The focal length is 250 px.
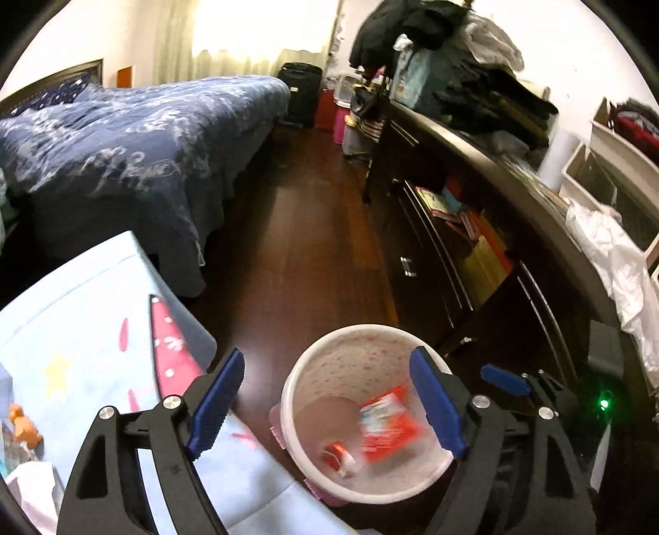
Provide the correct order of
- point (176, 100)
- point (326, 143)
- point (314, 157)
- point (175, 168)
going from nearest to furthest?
point (175, 168) < point (176, 100) < point (314, 157) < point (326, 143)

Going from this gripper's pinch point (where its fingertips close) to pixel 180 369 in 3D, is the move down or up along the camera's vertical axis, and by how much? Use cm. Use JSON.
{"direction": "down", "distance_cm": 2.8}

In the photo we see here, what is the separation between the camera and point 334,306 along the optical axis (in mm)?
854

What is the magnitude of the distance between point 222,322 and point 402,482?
0.66m

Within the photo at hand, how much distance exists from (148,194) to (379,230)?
0.94 metres

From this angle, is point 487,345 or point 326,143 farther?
point 326,143

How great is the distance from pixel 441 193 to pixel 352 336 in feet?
2.54

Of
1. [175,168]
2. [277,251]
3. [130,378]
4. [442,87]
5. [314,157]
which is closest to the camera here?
[130,378]

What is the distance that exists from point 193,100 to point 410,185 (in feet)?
2.46

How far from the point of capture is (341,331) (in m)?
0.30

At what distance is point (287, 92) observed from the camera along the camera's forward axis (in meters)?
1.37

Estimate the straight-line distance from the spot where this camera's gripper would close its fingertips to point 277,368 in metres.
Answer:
0.59

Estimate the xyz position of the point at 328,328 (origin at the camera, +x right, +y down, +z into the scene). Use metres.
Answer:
(0.010, 0.142, 0.791)

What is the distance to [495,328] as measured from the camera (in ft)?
1.27

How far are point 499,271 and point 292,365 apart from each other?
0.60 meters

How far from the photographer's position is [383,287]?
953 mm

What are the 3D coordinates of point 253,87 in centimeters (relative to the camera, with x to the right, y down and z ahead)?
(-28.9, -78.6, 75.6)

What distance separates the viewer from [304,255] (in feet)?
3.25

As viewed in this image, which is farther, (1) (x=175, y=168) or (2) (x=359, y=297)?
(2) (x=359, y=297)

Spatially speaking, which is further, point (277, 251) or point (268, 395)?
point (277, 251)

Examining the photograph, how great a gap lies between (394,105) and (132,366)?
1303mm

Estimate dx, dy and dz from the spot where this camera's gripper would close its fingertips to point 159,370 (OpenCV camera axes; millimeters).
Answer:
(-122, 29, 18)

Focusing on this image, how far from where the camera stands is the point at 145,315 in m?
0.17

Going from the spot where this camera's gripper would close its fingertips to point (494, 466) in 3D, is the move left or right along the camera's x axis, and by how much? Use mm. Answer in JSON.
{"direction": "right", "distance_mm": 42}

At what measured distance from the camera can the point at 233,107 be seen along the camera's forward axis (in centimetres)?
57.7

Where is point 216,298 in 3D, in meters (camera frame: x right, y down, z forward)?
(-0.356, 0.050, 0.769)

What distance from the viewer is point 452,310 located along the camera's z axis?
533 mm
